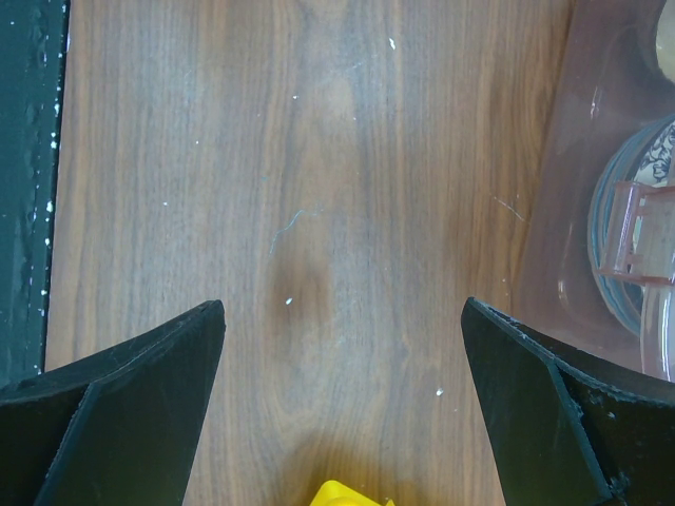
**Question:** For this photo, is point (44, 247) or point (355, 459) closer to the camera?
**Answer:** point (44, 247)

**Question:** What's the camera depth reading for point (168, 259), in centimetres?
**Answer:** approximately 29.1cm

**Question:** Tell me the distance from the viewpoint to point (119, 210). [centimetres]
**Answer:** approximately 28.5cm

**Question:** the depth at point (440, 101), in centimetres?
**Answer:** approximately 32.7cm

